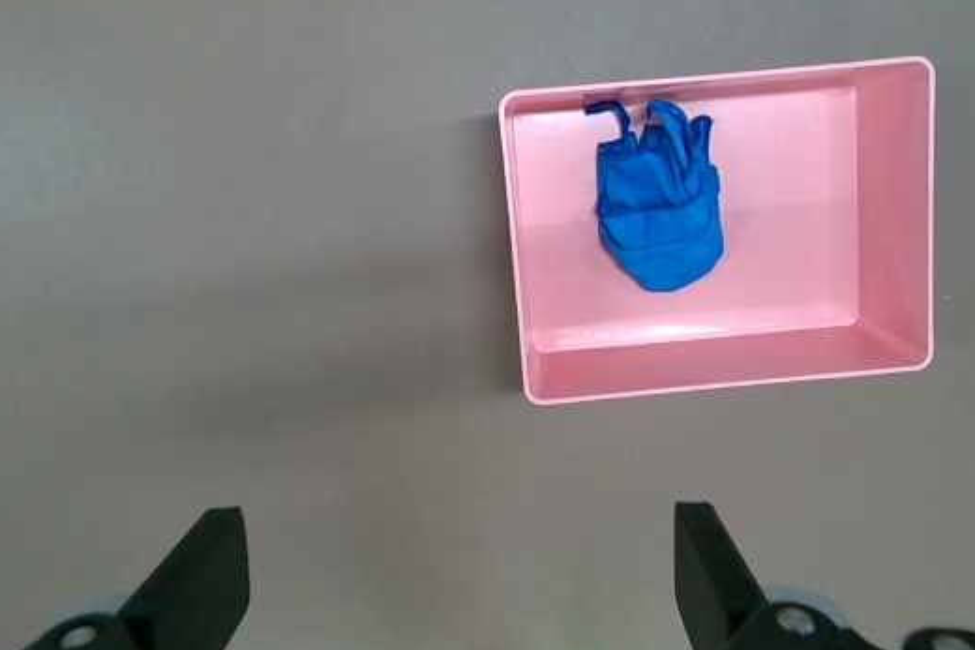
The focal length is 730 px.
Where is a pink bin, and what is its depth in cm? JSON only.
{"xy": [818, 293], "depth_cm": 65.3}
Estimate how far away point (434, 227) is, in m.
0.64
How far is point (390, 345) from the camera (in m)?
0.66
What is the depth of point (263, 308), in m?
0.65
